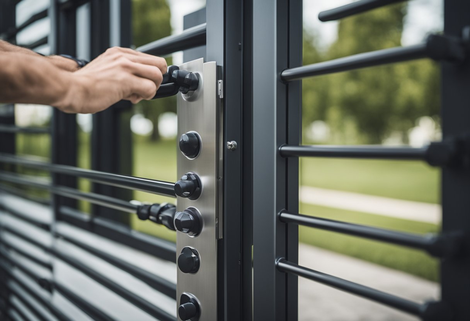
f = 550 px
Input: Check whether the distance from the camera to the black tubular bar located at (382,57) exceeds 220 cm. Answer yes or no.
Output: no
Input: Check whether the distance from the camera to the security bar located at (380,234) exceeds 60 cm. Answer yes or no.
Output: yes
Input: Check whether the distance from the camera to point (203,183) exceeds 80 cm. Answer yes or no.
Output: yes
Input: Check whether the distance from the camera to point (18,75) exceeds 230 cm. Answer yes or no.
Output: no
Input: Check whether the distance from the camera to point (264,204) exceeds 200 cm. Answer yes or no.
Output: no
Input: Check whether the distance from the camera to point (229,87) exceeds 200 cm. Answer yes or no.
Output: no
